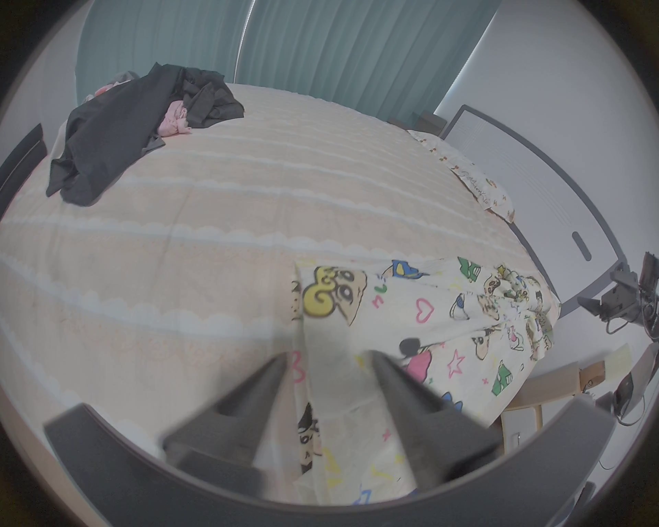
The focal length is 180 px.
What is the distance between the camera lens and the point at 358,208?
8.84 inches

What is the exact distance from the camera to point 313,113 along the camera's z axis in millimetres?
512

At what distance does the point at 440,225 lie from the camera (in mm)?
289

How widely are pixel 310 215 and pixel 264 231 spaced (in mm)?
55

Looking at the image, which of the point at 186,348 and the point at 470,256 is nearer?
the point at 186,348

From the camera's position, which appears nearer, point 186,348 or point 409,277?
point 186,348

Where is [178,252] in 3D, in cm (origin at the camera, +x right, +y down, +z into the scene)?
(-12.0, -0.9, 11.7)

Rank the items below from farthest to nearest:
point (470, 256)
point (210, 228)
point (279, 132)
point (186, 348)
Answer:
1. point (279, 132)
2. point (470, 256)
3. point (210, 228)
4. point (186, 348)

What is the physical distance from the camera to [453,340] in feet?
0.42

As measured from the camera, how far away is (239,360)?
9.3 cm

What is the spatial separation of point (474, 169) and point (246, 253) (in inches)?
40.03

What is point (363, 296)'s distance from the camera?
0.12m

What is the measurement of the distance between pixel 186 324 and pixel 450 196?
0.61m

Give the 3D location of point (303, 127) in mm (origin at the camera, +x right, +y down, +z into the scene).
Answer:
(-61, -332, 367)

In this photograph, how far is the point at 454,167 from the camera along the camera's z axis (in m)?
0.69

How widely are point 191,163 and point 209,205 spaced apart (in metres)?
0.10

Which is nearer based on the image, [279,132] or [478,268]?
[478,268]

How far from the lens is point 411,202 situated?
0.30 meters

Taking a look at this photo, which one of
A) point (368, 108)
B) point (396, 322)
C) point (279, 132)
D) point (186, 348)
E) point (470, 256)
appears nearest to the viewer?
point (186, 348)

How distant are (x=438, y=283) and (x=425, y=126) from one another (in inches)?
69.71

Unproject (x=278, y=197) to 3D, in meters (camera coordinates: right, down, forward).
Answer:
(-0.056, -0.074, 0.189)

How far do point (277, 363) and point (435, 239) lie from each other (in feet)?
0.90

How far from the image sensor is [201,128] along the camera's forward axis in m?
0.25
